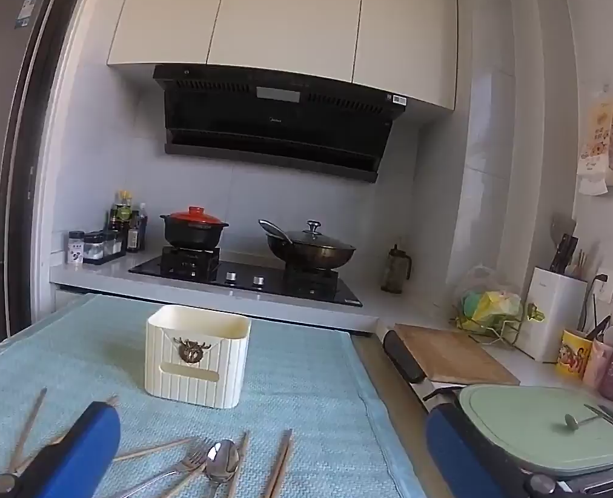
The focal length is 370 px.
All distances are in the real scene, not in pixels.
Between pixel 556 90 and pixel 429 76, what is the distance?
46.5cm

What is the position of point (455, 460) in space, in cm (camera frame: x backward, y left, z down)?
(-8.8, -4.4, 5.8)

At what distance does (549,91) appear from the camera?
0.941 metres

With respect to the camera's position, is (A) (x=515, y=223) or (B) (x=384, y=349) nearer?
(B) (x=384, y=349)

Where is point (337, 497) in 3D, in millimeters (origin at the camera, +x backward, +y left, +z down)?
(-380, -44, 298)

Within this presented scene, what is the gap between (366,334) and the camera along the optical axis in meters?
1.071

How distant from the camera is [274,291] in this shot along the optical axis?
1.155 m

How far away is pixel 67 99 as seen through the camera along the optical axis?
35.99 inches

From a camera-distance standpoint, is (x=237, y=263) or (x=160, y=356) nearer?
(x=160, y=356)

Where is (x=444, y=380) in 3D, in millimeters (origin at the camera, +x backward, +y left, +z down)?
(-621, -257, 232)

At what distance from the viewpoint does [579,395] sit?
0.611 meters

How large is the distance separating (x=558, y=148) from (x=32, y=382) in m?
1.457

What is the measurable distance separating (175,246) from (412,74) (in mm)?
1043

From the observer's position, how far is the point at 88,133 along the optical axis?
1.091m

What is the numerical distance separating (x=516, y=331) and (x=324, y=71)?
1.017m

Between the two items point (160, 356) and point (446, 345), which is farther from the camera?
point (446, 345)

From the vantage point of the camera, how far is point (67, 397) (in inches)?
18.01

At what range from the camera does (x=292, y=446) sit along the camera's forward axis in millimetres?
476

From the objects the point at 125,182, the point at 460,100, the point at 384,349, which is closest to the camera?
the point at 384,349

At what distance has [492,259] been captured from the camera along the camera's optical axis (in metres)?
1.153

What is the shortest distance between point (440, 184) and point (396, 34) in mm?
579

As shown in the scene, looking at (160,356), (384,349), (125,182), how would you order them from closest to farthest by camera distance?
(160,356) → (384,349) → (125,182)

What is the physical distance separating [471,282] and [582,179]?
0.504 meters
